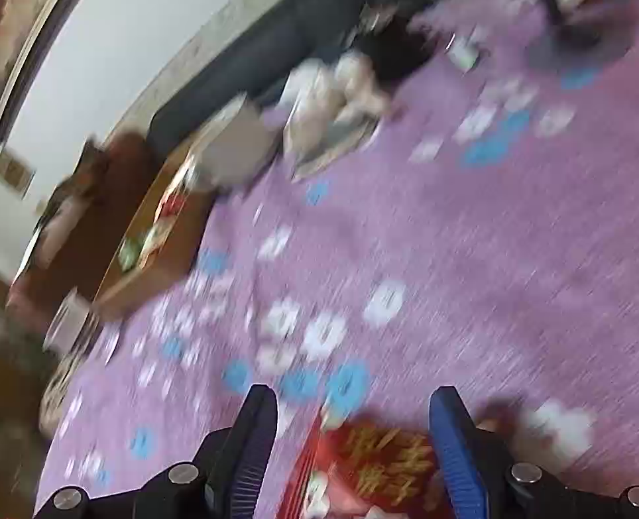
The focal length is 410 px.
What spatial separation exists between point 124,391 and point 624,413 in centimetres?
36.6

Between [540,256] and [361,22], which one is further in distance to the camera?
[361,22]

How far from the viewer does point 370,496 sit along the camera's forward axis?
0.108 metres

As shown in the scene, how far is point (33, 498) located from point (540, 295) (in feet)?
11.357

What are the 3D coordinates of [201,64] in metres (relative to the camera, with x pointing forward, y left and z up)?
(1.528, 0.505, 0.823)

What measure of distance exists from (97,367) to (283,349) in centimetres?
33.8

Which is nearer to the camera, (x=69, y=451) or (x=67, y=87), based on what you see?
(x=69, y=451)

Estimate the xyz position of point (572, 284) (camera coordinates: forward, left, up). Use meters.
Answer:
(0.123, -0.088, -0.007)

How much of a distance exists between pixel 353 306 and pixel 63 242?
1.426m

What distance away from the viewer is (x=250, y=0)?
1.322 m

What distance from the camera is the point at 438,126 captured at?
24.2 cm

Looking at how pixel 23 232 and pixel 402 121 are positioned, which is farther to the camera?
pixel 23 232

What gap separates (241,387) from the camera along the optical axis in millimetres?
208

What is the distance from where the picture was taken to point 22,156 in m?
1.905

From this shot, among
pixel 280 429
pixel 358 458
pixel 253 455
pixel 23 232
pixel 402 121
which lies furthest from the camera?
pixel 23 232

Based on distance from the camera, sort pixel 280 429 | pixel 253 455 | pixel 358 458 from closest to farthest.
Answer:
pixel 253 455
pixel 358 458
pixel 280 429

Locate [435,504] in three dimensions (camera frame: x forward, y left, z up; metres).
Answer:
(0.099, -0.033, -0.071)

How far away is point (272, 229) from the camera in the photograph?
29.3 centimetres

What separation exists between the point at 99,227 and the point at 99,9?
37.97 inches

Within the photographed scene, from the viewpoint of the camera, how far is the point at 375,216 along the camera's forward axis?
227 mm

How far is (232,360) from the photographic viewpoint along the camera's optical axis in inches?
8.88

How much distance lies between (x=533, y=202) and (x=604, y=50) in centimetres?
13.0

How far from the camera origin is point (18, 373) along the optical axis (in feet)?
8.179
